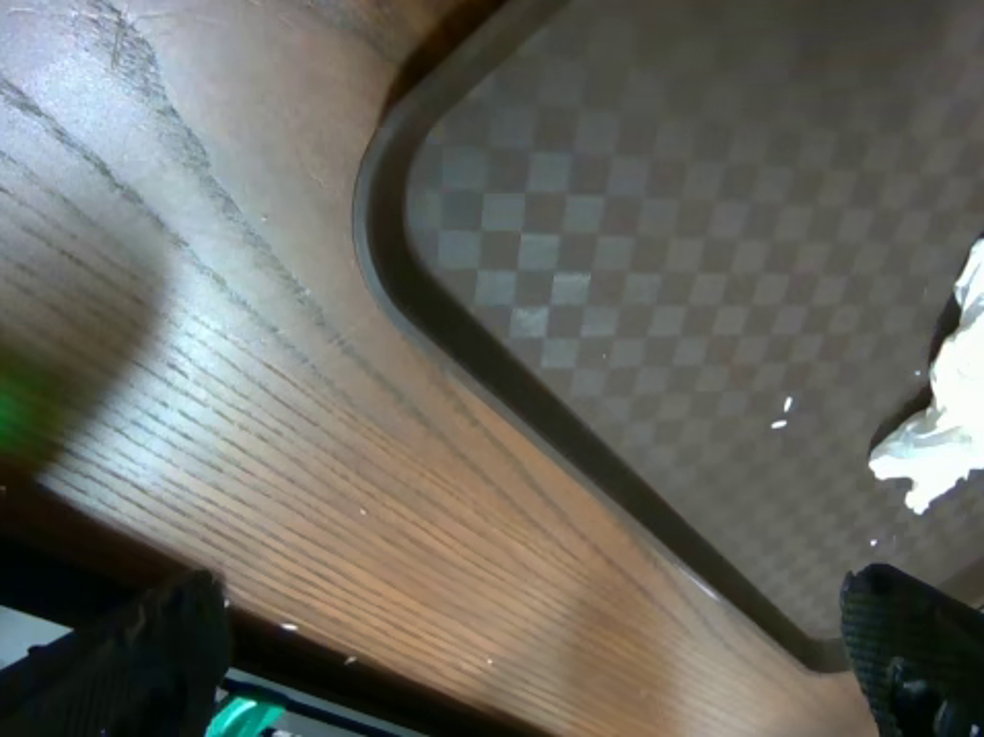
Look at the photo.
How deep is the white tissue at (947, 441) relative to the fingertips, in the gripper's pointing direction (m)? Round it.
0.17 metres
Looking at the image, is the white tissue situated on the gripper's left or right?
right
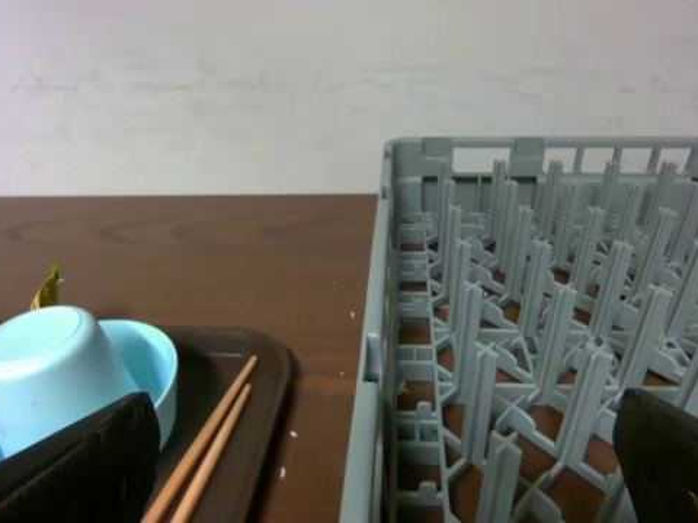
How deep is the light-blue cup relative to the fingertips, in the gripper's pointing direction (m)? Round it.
0.12 metres
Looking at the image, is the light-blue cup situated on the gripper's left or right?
left
